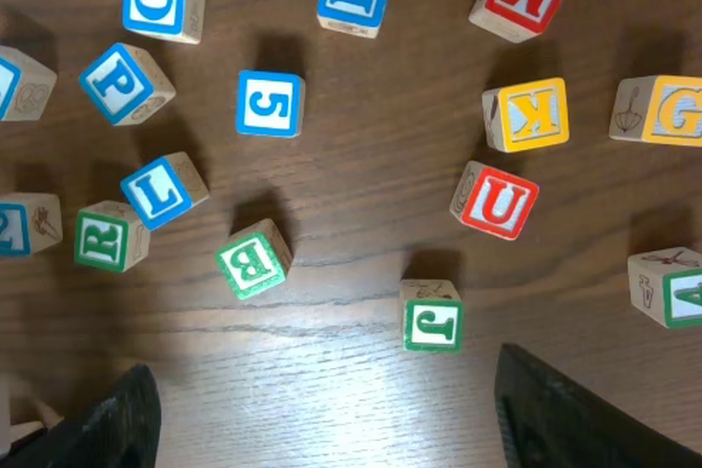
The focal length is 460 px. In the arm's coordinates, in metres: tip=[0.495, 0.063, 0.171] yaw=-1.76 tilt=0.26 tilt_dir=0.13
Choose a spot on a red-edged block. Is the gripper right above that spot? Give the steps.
Red-edged block: at (495, 196)
Where the gripper would land: (339, 228)
Gap right in the image ≈ 0.078 m
Gap up in the image ≈ 0.024 m
Image right, in the arm's axes = (cos(yaw), sin(yaw)) = (cos(-1.76), sin(-1.76)) = (-0.188, -0.982)
Image up, in the arm's axes = (-sin(yaw), cos(yaw)) = (0.982, -0.188)
Move = gap right · image right + gap up · image up = 0.078 · (-0.188, -0.982) + 0.024 · (0.982, -0.188) = (0.009, -0.081) m
Target = tip + move = (0.495, 0.063) + (0.009, -0.081) = (0.504, -0.018) m
Length of the move = √(0.009² + (-0.081)²) = 0.081 m
Lined up (within 0.02 m)? 0.081 ≥ 0.02, so no
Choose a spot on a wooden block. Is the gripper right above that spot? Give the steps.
Wooden block: at (667, 104)
Where the gripper would land: (339, 228)
Gap right in the image ≈ 0.152 m
Gap up in the image ≈ 0.067 m
Image right, in the arm's axes = (cos(yaw), sin(yaw)) = (cos(-1.76), sin(-1.76)) = (-0.188, -0.982)
Image up, in the arm's axes = (-sin(yaw), cos(yaw)) = (0.982, -0.188)
Move = gap right · image right + gap up · image up = 0.152 · (-0.188, -0.982) + 0.067 · (0.982, -0.188) = (0.037, -0.162) m
Target = tip + move = (0.495, 0.063) + (0.037, -0.162) = (0.532, -0.099) m
Length of the move = √(0.037² + (-0.162)²) = 0.166 m
Lined up (within 0.02 m)? 0.166 ≥ 0.02, so no
